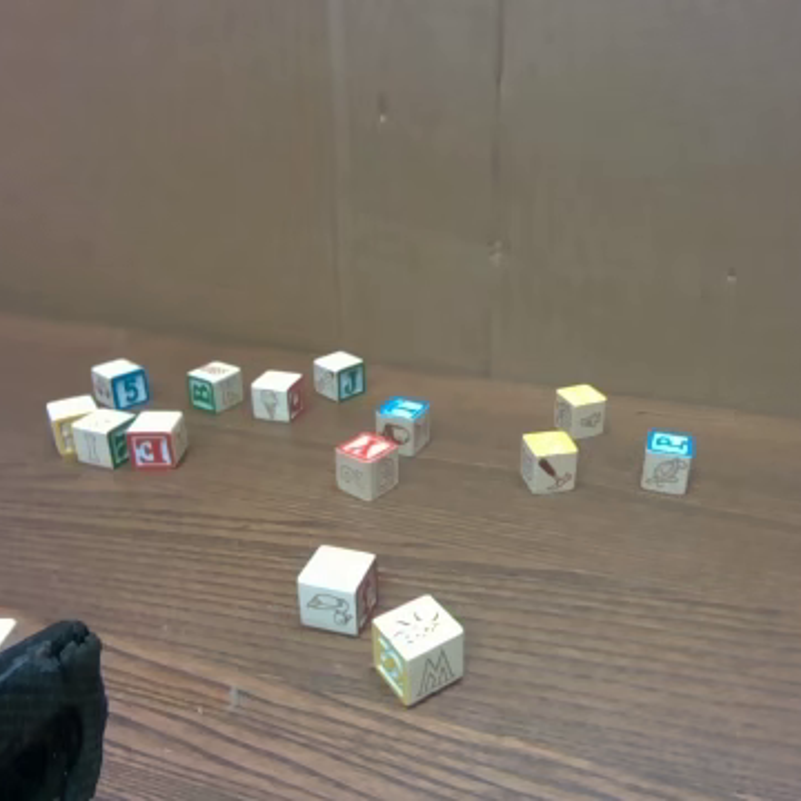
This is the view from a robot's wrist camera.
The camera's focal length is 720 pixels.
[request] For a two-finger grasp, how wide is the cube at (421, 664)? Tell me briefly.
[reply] Close to 4.1 centimetres.
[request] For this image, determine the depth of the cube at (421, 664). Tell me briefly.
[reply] The camera is 31.1 centimetres from the cube at (421, 664).
